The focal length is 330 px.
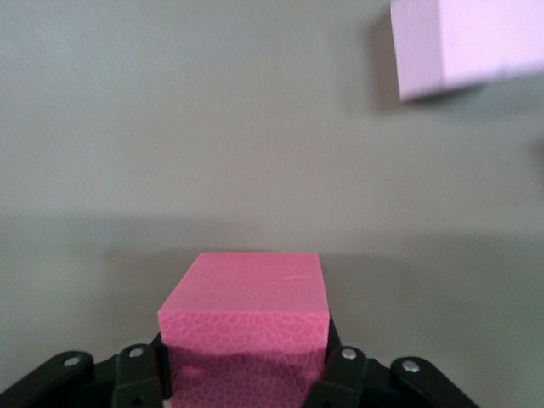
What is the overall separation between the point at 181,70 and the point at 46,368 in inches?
7.19

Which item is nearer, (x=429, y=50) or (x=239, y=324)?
(x=239, y=324)

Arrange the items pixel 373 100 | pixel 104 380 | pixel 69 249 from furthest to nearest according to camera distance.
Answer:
pixel 69 249 > pixel 373 100 > pixel 104 380

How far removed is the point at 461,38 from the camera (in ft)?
0.517

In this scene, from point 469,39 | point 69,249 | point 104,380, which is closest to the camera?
point 104,380

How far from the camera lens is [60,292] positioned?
24.9cm

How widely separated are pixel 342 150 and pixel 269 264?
107mm

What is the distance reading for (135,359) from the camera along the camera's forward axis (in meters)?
0.109

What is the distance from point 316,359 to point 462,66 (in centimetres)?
15.1

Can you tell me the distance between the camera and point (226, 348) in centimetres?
11.6

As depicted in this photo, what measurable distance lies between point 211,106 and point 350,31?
0.338 ft

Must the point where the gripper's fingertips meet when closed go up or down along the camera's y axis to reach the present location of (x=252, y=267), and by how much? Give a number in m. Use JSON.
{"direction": "up", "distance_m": 0.035}

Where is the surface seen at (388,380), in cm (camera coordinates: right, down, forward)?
(3.7, 5.7, 10.7)

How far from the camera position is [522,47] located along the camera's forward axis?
6.19 inches

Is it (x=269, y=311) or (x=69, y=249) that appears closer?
(x=269, y=311)

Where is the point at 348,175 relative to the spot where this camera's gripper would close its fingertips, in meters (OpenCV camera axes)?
(0.061, -0.085, 0.064)

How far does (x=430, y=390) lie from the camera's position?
3.72 inches

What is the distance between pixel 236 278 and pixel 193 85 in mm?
141

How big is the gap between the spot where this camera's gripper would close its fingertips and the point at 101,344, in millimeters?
164

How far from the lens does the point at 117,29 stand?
0.212m

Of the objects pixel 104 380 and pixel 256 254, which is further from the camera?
pixel 256 254

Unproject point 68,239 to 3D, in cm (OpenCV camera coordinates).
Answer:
(-15.2, 2.3, 24.1)

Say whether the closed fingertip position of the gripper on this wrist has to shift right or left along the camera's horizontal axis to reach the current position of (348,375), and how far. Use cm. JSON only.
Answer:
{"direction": "right", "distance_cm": 3.3}

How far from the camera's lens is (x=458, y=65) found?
0.160 metres

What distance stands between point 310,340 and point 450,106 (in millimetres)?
189

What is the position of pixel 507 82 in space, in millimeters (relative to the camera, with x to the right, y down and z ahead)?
(156, -84, 219)

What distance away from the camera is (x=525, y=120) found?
0.223 metres
